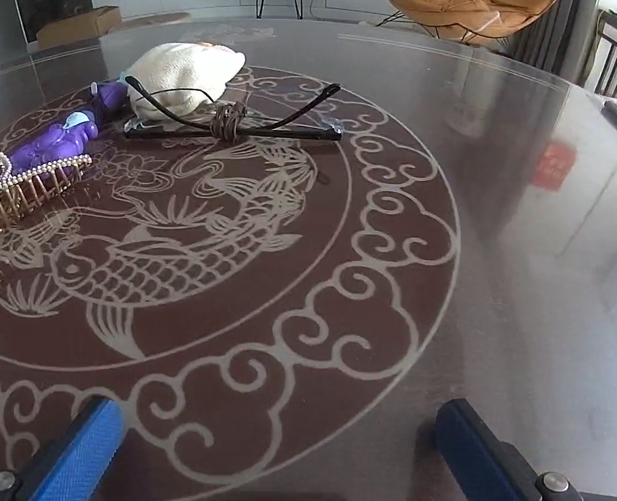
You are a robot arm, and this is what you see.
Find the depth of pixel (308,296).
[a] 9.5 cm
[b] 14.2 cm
b
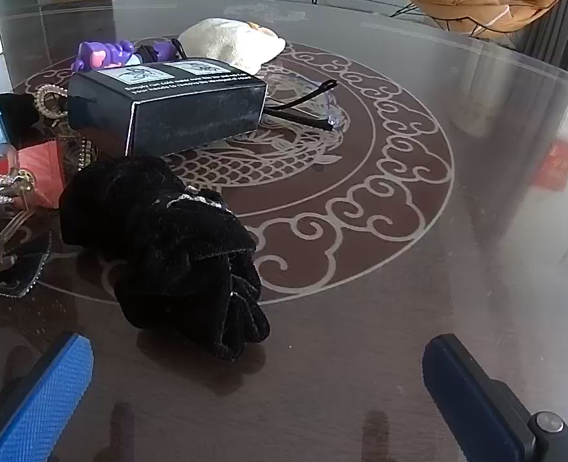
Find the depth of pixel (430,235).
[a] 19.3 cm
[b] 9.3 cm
a
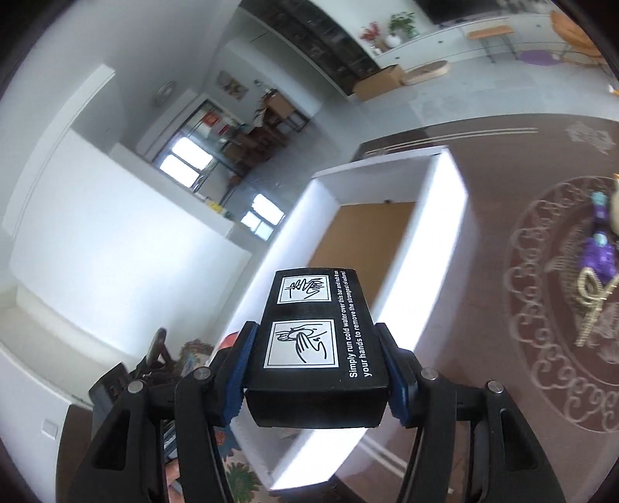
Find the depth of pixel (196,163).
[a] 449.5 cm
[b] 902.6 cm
a
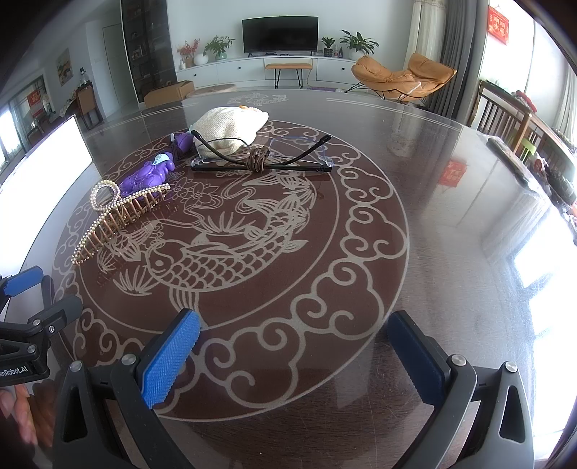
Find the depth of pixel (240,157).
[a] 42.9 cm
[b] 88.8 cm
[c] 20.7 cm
c
